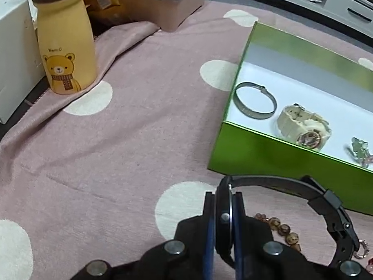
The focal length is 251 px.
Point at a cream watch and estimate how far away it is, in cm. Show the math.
Pixel: (304, 125)
Opposite edges: (279, 115), (327, 140)
Span in the image = √((327 − 279)² + (140 − 115)²) = 54 px
True span ≈ 6.2 cm
Depth = focal length × true span ÷ span in the image = 251 × 6.2 ÷ 54 = 28.8 cm
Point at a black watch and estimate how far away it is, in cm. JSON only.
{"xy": [320, 199], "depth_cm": 12.2}
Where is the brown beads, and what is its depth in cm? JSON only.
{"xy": [284, 230], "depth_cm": 21.9}
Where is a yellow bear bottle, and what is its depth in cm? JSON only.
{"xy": [65, 40], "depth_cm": 21.7}
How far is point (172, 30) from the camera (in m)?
0.395
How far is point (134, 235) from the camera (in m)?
0.193
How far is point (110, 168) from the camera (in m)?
0.225
